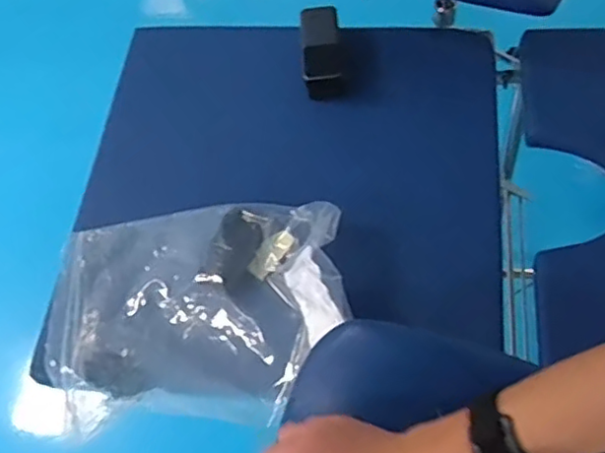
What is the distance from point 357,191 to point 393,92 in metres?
0.153

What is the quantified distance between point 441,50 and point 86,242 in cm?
53.6

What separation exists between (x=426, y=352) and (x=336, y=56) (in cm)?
45.9

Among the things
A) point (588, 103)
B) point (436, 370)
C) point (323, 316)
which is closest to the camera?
point (436, 370)

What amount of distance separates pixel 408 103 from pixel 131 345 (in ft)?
1.575

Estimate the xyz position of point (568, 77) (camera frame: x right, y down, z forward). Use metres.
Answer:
(0.367, -0.206, 0.842)

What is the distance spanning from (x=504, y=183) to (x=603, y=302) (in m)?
0.552

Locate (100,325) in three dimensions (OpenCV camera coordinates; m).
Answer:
(-0.235, 0.116, 0.774)

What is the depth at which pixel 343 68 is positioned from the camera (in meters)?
0.886

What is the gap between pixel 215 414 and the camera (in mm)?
698

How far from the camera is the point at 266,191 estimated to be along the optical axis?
92.8 centimetres

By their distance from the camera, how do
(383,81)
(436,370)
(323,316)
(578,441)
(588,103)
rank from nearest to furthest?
(578,441)
(436,370)
(323,316)
(588,103)
(383,81)

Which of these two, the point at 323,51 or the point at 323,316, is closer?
the point at 323,316

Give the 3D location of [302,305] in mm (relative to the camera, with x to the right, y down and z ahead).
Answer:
(2, 89, 723)

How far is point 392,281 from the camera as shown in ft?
2.791

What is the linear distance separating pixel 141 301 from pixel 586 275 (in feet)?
1.744

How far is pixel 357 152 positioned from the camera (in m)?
0.881

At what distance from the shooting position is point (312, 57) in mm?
873

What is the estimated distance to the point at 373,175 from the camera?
2.855ft

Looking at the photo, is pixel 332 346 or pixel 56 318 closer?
pixel 332 346

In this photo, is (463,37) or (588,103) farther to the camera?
(463,37)

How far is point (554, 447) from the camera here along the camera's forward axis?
42.5 centimetres

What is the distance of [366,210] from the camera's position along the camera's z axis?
2.847 feet
